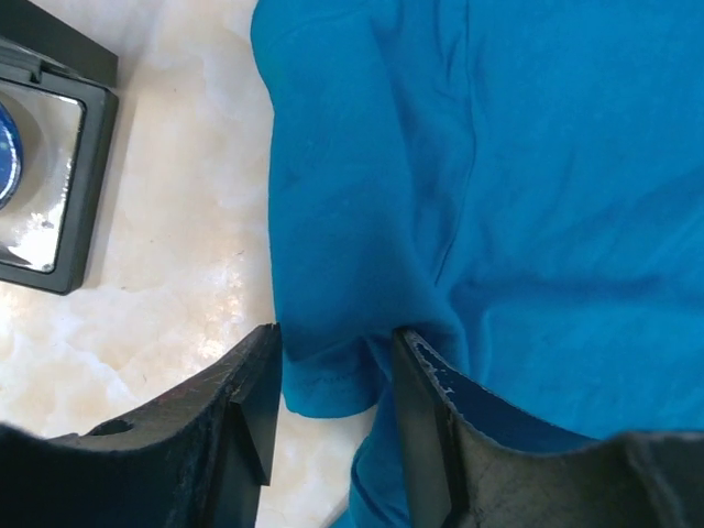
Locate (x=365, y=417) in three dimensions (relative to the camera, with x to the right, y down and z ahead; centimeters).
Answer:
(0.5, 5.8, 17.9)

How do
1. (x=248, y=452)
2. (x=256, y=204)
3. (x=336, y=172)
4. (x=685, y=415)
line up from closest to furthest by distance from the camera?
(x=248, y=452) → (x=336, y=172) → (x=256, y=204) → (x=685, y=415)

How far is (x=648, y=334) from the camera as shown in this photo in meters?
0.181

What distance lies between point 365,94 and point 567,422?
0.473ft

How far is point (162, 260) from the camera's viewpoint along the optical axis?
0.546ft

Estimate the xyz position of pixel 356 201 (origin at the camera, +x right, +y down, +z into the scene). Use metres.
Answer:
(0.001, -0.019, 0.147)

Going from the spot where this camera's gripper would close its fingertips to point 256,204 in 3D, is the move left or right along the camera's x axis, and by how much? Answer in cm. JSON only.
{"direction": "left", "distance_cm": 2.7}

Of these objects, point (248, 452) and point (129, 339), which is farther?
point (129, 339)

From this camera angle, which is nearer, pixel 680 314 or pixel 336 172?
pixel 336 172

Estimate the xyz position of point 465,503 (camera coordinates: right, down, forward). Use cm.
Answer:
(1.3, 2.8, 5.6)

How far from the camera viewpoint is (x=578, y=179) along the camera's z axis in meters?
0.173

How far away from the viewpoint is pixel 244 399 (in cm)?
8.7

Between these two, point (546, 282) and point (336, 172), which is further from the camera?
point (546, 282)

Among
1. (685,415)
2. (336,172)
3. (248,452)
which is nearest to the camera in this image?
(248,452)

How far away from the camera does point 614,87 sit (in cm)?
17.0

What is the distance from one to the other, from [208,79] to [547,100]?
0.388 ft

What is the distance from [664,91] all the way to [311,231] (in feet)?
0.454

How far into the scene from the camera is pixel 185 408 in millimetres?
80

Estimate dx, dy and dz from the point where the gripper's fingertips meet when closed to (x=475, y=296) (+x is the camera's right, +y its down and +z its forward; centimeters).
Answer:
(5.1, -1.0, 2.4)

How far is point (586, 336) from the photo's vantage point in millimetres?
179

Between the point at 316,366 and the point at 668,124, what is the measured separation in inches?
6.08

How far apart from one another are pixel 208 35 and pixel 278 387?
4.63 inches

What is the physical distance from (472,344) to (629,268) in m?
0.066

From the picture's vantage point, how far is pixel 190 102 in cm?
16.1

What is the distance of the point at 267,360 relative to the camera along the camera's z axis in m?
0.112

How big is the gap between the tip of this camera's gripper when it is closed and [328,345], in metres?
0.009

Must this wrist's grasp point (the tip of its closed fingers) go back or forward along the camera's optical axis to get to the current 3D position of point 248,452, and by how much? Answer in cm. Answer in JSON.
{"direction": "back", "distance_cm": 5.8}
